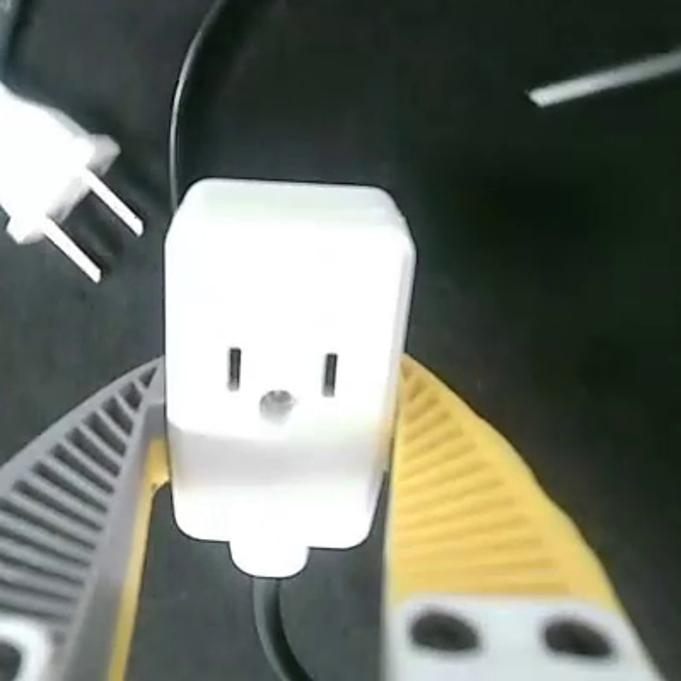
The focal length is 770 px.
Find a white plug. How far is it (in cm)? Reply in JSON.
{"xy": [287, 275], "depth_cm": 10.2}
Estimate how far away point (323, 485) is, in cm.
11.2
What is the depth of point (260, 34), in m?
0.141
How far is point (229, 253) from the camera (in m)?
0.102
